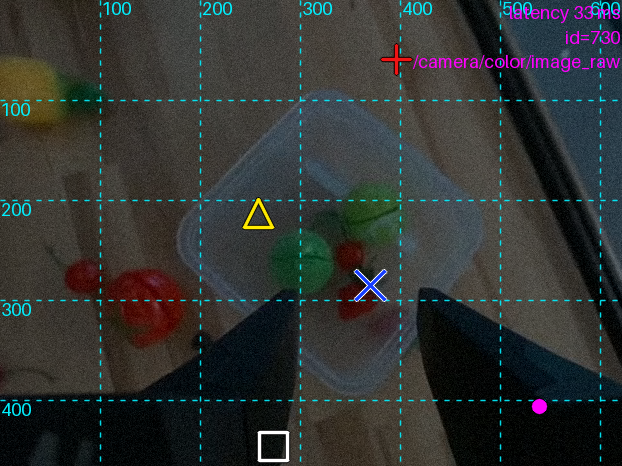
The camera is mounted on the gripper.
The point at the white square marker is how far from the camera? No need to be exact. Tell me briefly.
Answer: 0.08 m, roughly.
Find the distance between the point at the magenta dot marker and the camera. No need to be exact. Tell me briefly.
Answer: The depth is 0.05 m.
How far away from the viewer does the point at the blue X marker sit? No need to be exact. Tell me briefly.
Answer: Maybe 0.35 m.
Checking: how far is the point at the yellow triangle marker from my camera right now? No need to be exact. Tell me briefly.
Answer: It's about 0.36 m away.
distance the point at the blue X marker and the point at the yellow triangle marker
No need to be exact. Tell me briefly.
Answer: Estimated: 0.11 m.
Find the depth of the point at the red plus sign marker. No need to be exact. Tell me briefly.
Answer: Roughly 0.41 m.
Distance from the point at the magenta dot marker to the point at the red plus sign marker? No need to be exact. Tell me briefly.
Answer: I get 0.41 m.
